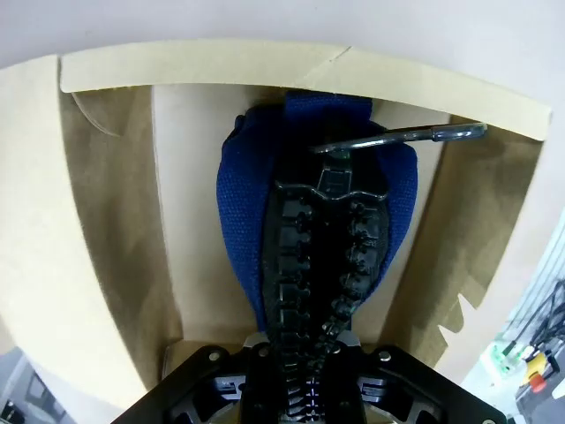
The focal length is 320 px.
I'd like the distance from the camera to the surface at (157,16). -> The surface at (157,16) sits about 15.0 cm away.
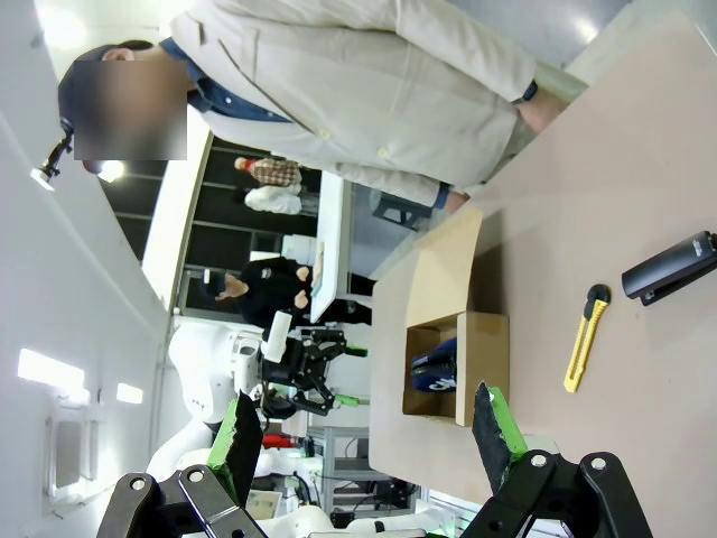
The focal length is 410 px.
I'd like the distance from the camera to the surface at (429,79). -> The surface at (429,79) sits about 65.5 cm away.
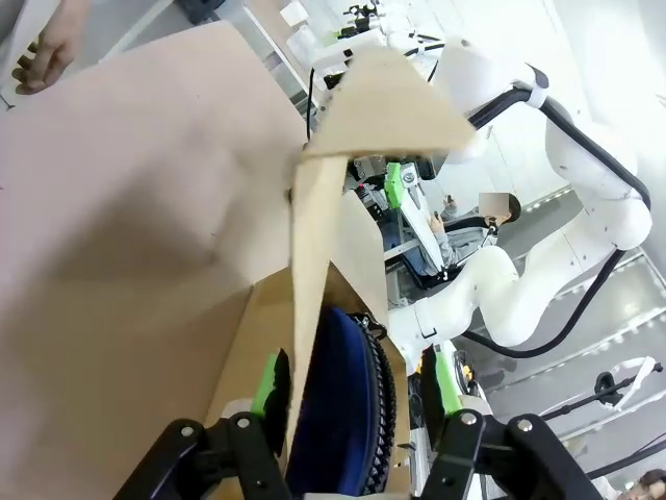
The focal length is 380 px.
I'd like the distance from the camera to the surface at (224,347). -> The surface at (224,347) sits about 30.5 cm away.
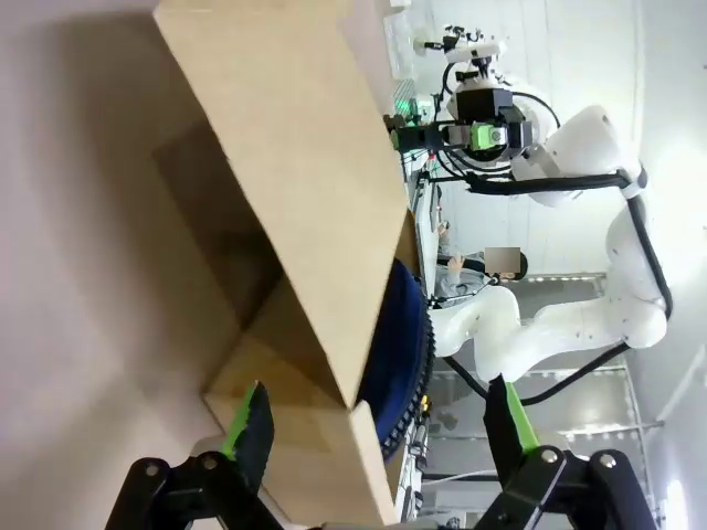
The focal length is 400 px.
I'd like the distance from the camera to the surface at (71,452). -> The surface at (71,452) sits about 11.8 cm away.
